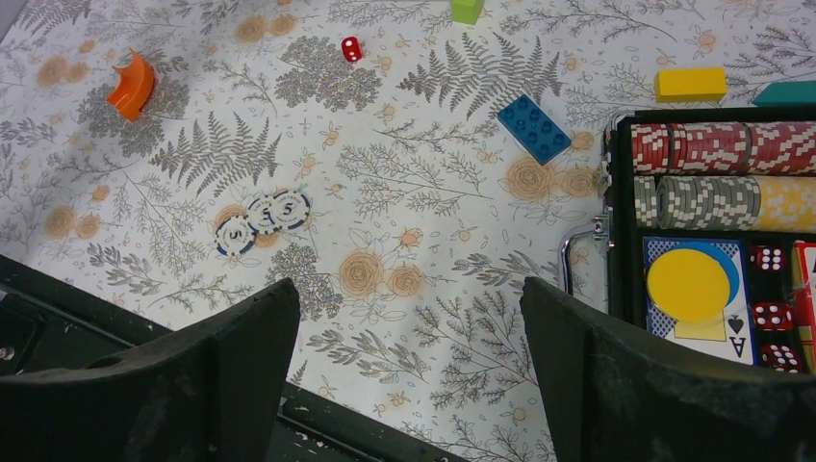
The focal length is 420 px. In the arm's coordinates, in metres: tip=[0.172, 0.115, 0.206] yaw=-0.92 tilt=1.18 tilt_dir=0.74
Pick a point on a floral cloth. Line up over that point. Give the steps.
Floral cloth: pixel (443, 216)
Where the gripper would land: (463, 328)
Gap right in the image ≈ -0.015 m
Gap up in the image ≈ 0.098 m
Image right, in the arm's axes = (cos(yaw), sin(yaw)) = (cos(-0.92), sin(-0.92)) = (0.606, -0.796)
Image up, in the arm's axes = (-sin(yaw), cos(yaw)) = (0.796, 0.606)
Move = gap right · image right + gap up · image up = -0.015 · (0.606, -0.796) + 0.098 · (0.796, 0.606) = (0.069, 0.071) m
Goal = tip + move = (0.172, 0.115) + (0.069, 0.071) = (0.241, 0.186) m
Distance to move = √(0.069² + 0.071²) = 0.099 m
Lined up before the move (within 0.02 m)? 0.099 ≥ 0.02, so no
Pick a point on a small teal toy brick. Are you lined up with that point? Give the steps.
Small teal toy brick: pixel (522, 117)
Where the gripper would land: (463, 328)
Gap right in the image ≈ 0.061 m
Gap up in the image ≈ 0.184 m
Image right, in the arm's axes = (cos(yaw), sin(yaw)) = (cos(-0.92), sin(-0.92)) = (0.606, -0.796)
Image up, in the arm's axes = (-sin(yaw), cos(yaw)) = (0.796, 0.606)
Move = gap right · image right + gap up · image up = 0.061 · (0.606, -0.796) + 0.184 · (0.796, 0.606) = (0.183, 0.063) m
Goal = tip + move = (0.172, 0.115) + (0.183, 0.063) = (0.355, 0.178) m
Distance to move = √(0.183² + 0.063²) = 0.194 m
Lined up (within 0.02 m)? 0.194 ≥ 0.02, so no
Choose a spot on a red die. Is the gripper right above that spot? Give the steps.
Red die: pixel (772, 313)
Where the gripper would land: (463, 328)
Gap right in the image ≈ 0.211 m
Gap up in the image ≈ 0.004 m
Image right, in the arm's axes = (cos(yaw), sin(yaw)) = (cos(-0.92), sin(-0.92)) = (0.606, -0.796)
Image up, in the arm's axes = (-sin(yaw), cos(yaw)) = (0.796, 0.606)
Move = gap right · image right + gap up · image up = 0.211 · (0.606, -0.796) + 0.004 · (0.796, 0.606) = (0.131, -0.166) m
Goal = tip + move = (0.172, 0.115) + (0.131, -0.166) = (0.303, -0.051) m
Distance to move = √(0.131² + (-0.166)²) = 0.211 m
Lined up (within 0.02 m)? 0.211 ≥ 0.02, so no
